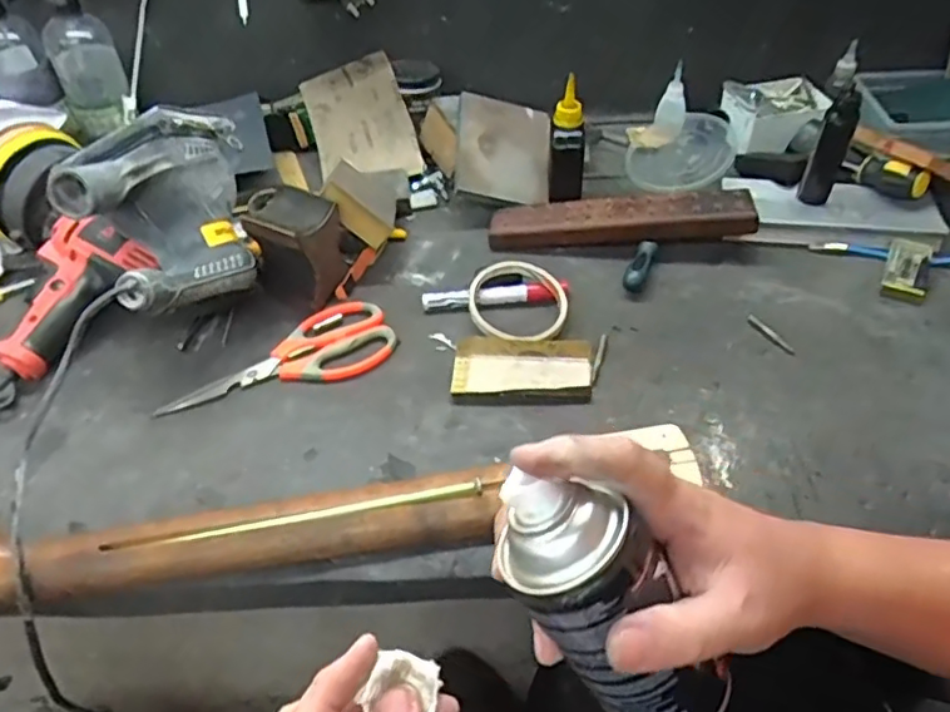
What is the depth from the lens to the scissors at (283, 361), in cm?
59.9
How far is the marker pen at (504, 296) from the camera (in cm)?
63.9
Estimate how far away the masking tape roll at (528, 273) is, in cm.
61.5
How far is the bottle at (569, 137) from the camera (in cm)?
68.2
